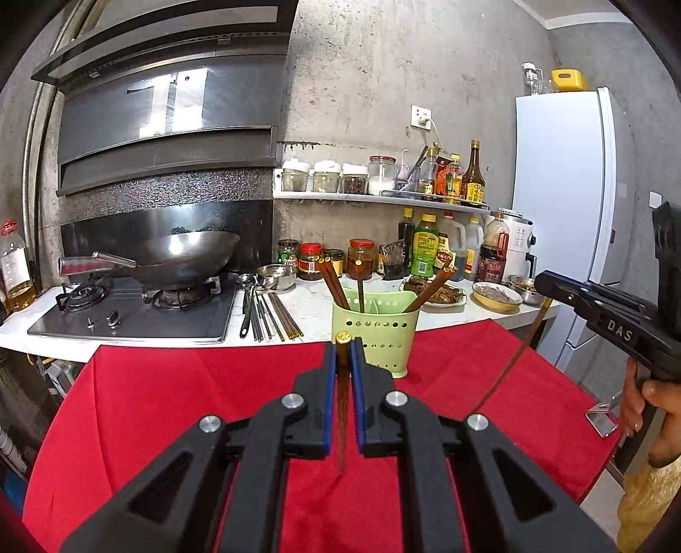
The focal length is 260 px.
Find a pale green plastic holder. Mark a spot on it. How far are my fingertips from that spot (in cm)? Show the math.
Where the fingertips would meet: at (339, 354), depth ≈ 13.1 cm
Pale green plastic holder: at (386, 331), depth ≈ 40.1 cm
Ahead = object depth - fingertip depth = 40.1 - 13.1 = 27.0 cm
Right of the fingertips ≈ 7.3 cm
Down from the fingertips ≈ 3.5 cm
Straight-line distance = √(ahead² + right² + down²) = √(27.0² + 7.3² + 3.5²) = 28.2 cm
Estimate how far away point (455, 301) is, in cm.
71.5
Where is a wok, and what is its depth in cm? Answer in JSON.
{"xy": [190, 263], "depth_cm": 50.2}
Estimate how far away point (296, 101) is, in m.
0.700
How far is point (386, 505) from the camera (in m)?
0.215
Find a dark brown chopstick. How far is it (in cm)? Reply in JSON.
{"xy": [445, 271], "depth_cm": 32.0}
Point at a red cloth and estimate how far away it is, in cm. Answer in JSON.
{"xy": [133, 400], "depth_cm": 29.7}
